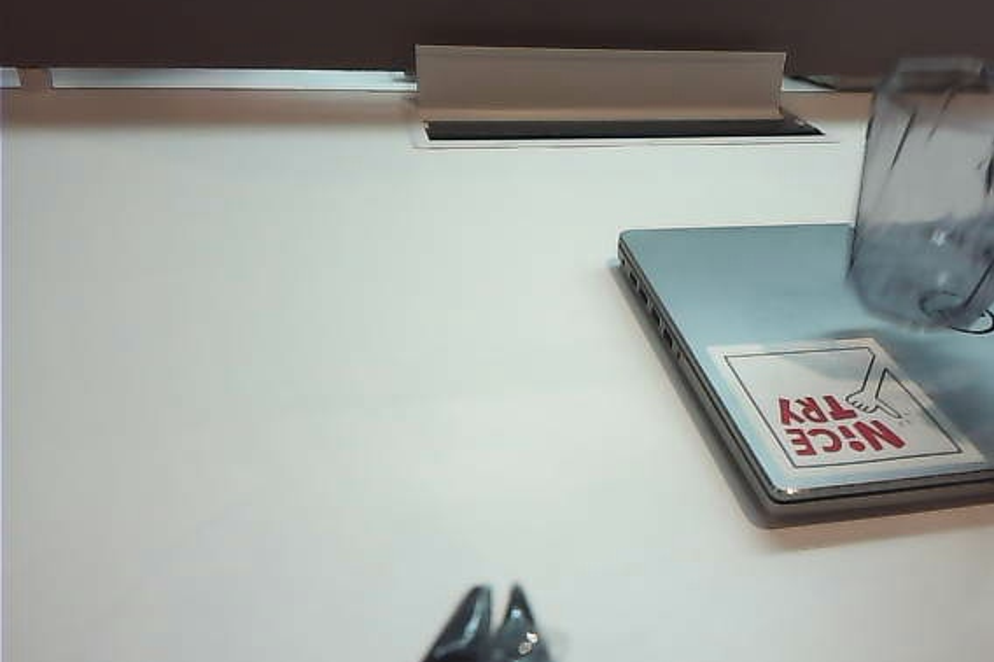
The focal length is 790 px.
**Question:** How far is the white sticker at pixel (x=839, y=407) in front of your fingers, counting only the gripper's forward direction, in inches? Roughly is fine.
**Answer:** Approx. 9 inches.

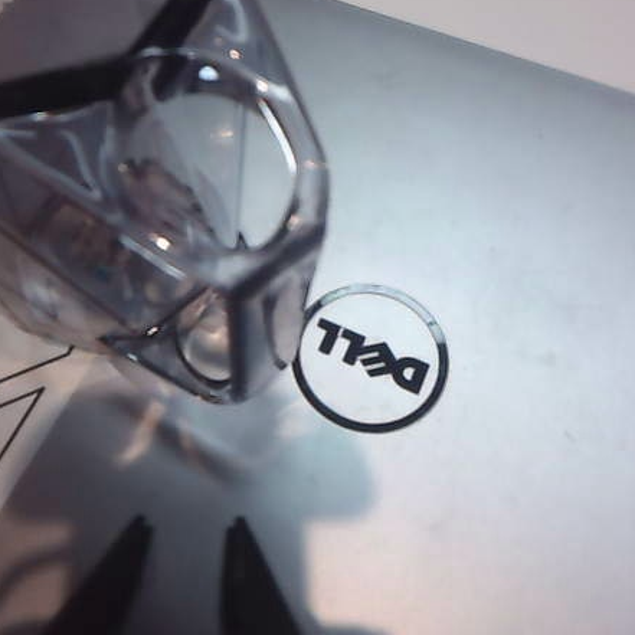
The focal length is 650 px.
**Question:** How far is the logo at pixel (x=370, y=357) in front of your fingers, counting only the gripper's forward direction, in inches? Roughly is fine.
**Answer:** Approx. 3 inches.

